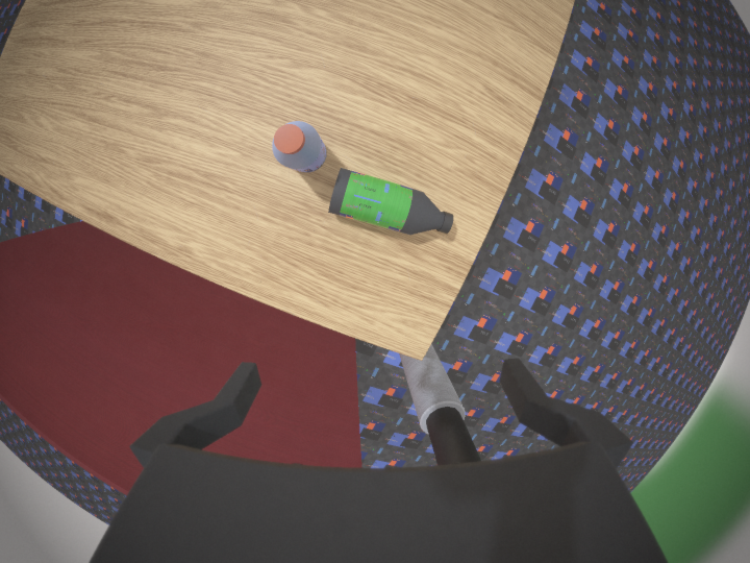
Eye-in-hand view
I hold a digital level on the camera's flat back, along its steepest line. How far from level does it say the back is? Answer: 17 degrees.
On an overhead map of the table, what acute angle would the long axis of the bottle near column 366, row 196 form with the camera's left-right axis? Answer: 16 degrees.
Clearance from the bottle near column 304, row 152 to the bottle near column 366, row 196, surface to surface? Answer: 3 cm.
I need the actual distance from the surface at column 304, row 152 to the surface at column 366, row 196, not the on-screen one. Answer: 10 cm.
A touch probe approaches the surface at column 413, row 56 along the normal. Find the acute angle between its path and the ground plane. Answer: 90 degrees.
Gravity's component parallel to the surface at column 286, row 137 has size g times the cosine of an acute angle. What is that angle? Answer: 90 degrees.
